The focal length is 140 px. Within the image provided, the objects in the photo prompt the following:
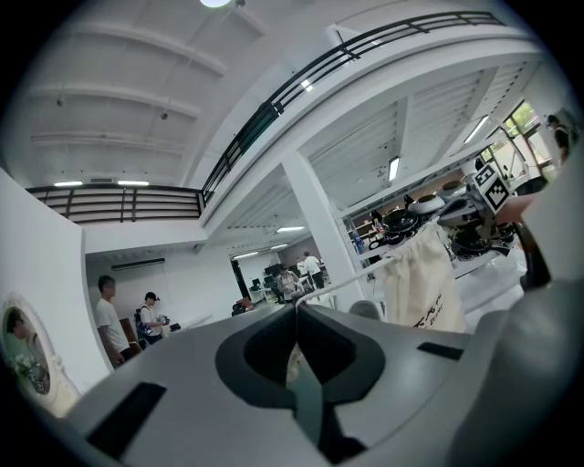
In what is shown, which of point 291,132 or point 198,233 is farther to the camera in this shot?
point 198,233

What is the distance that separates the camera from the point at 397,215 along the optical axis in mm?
1048

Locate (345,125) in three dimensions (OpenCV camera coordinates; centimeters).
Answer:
(51.1, -111.0, 113.1)

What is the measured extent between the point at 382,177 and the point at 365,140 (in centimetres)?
130.0

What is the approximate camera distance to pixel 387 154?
225.0 centimetres

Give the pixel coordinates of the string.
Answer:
(344, 283)

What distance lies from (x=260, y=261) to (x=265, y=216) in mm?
3317

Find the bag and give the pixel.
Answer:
(421, 285)

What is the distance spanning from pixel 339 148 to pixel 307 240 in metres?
3.779

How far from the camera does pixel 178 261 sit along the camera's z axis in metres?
2.829

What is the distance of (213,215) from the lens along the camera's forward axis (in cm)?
233.5

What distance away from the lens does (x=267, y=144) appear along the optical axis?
55.65 inches

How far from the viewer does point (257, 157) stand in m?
1.548

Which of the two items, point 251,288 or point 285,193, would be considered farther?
point 251,288

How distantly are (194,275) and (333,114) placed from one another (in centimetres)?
418.9

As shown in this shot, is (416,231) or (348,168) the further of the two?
(348,168)

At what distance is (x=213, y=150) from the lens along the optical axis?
407.7 cm

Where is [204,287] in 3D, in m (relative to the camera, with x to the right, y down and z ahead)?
(-2.359, 1.388, 3.127)

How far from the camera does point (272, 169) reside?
58.49 inches
